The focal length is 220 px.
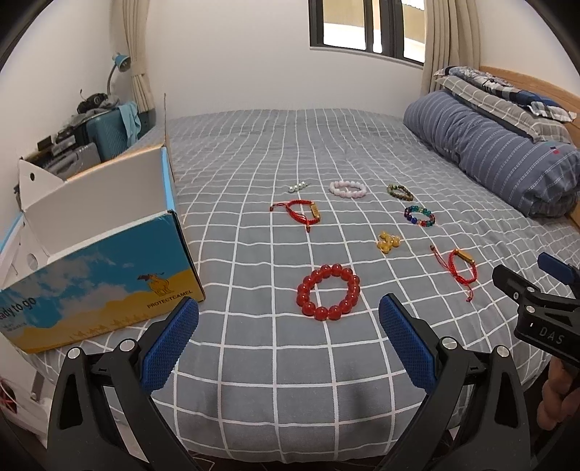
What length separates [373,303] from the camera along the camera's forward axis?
221 mm

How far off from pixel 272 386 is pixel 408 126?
125.0cm

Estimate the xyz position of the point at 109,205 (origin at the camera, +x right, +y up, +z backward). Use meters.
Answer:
(-0.318, 0.058, -0.298)

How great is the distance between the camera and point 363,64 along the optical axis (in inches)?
36.51

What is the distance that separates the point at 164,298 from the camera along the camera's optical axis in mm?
200

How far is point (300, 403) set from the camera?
14.4cm

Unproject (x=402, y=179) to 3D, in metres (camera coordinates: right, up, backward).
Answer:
(0.292, 0.150, -0.504)

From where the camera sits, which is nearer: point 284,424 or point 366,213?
point 284,424

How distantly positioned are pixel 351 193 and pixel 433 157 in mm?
591

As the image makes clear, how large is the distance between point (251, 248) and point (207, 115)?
1127mm

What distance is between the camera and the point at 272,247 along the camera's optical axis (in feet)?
0.965

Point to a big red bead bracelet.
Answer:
[328,291]

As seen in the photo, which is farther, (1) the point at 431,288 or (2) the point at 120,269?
(1) the point at 431,288

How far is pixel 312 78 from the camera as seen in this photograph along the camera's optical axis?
3.285ft

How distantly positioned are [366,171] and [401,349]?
528 mm

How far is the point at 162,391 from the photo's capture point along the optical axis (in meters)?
0.145

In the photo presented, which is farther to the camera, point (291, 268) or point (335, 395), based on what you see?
point (291, 268)

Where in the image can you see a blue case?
[105,136]

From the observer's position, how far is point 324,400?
14.4 cm
